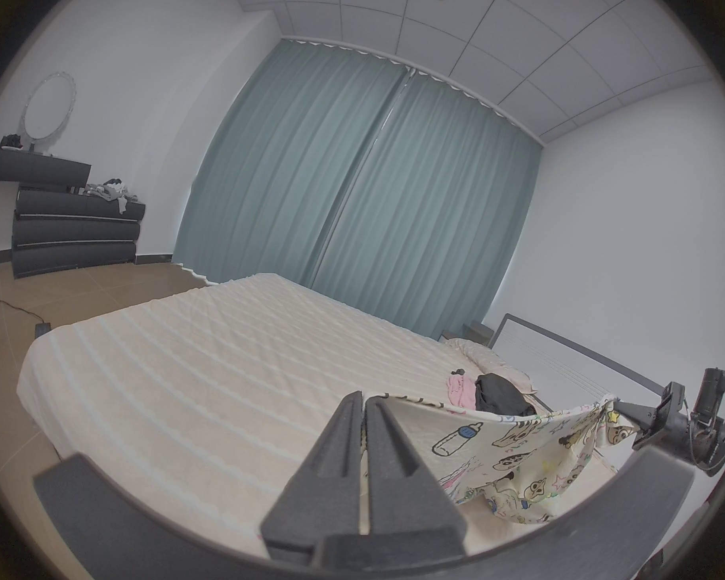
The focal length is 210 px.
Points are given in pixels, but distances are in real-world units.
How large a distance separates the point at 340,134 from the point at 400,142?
0.543 metres

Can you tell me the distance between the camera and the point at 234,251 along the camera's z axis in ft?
5.566

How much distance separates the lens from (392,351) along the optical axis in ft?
3.274

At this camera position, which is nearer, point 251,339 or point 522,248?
point 251,339

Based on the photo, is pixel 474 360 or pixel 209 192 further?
pixel 209 192

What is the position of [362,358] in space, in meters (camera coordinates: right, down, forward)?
(0.000, 0.274, 0.803)

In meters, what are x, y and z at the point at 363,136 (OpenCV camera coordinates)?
(0.011, -1.376, 1.579)

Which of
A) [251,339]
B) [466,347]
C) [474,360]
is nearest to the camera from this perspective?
[251,339]

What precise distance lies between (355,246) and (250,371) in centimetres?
142.1

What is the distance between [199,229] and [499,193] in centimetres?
297.6

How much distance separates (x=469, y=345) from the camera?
1465 millimetres

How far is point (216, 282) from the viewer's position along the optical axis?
173.9 cm

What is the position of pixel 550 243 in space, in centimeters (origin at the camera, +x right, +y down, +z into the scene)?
(161.5, -40.1, 135.9)

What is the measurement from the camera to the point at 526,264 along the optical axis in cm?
159.1

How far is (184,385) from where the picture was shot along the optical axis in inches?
12.20

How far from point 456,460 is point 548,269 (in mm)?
1914

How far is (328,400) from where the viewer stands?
1.596ft

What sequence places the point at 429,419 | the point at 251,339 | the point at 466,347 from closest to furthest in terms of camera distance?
1. the point at 429,419
2. the point at 251,339
3. the point at 466,347

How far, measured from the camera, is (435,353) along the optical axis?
49.01 inches

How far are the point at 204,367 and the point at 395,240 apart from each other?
161.9cm

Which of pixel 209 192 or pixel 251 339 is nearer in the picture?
pixel 251 339

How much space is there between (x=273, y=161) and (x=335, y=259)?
3.517 ft

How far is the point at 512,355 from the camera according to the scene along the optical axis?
4.448 ft
